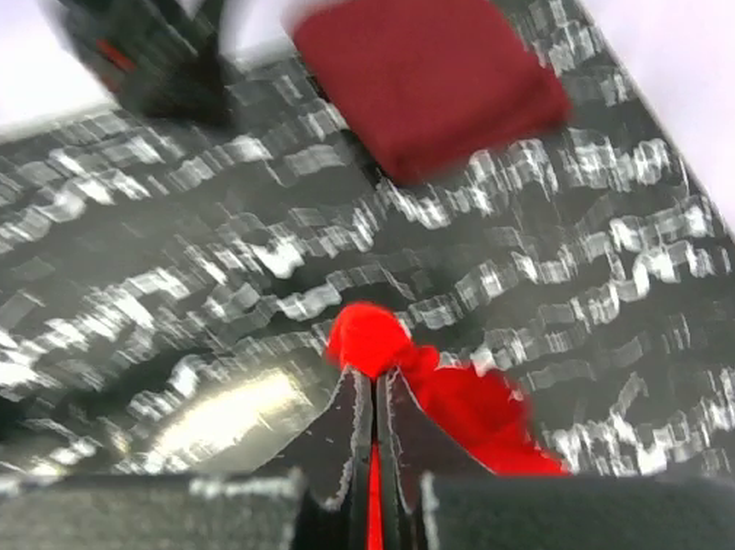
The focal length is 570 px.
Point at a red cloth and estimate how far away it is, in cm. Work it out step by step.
Position in the image: (428, 73)
Endpoints: (344, 115), (513, 30)
Span in the image = √((513 − 344)² + (115 − 30)²) = 189 px
Physical span ≈ 19.6 cm
Distance from the camera = focal length × physical span ÷ span in the image = 570 × 19.6 ÷ 189 = 59.1 cm
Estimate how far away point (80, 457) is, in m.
0.48
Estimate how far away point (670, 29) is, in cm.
53.0
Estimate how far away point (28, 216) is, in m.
0.56
